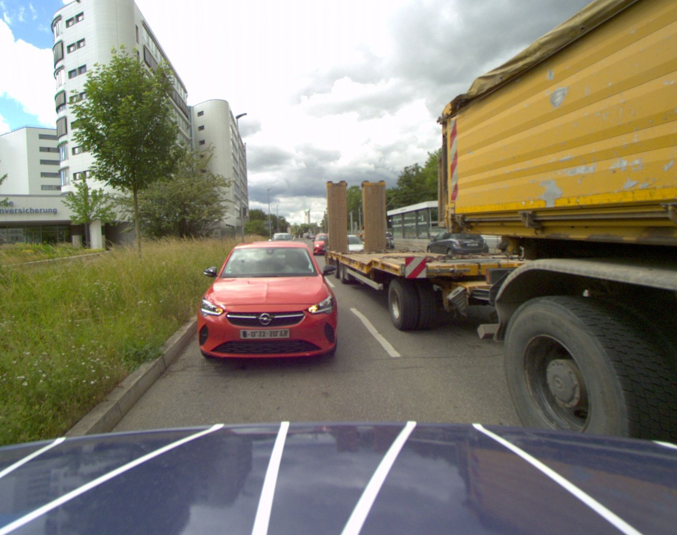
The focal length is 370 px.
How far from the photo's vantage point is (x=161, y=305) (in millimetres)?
6253

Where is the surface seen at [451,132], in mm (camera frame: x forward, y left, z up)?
(3563, -1022, 1264)

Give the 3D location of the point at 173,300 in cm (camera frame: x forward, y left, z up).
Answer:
(661, 306, -60)

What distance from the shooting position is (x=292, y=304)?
4366 millimetres

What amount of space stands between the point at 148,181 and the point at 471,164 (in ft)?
31.0

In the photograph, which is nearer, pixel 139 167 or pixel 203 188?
pixel 139 167

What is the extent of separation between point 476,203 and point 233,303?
2.74 m

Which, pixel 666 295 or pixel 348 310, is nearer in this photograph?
pixel 666 295

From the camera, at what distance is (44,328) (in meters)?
4.63

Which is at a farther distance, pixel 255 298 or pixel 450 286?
pixel 450 286

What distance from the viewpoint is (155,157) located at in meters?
10.5

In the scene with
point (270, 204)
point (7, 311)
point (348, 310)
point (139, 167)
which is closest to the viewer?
point (7, 311)

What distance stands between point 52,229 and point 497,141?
158 feet

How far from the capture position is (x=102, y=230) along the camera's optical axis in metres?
35.7

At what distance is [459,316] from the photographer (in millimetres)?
5025

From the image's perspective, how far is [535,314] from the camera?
3.09 metres

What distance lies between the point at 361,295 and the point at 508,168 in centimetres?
762

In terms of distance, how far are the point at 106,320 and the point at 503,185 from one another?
5399 millimetres

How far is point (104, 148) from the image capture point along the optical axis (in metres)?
9.16

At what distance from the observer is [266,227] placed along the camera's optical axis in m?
55.4

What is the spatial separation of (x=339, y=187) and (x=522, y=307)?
1183 centimetres

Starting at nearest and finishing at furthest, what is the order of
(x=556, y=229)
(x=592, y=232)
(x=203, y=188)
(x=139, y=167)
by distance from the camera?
1. (x=592, y=232)
2. (x=556, y=229)
3. (x=139, y=167)
4. (x=203, y=188)

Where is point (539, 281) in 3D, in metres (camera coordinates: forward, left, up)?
(3.12, -1.50, -0.09)
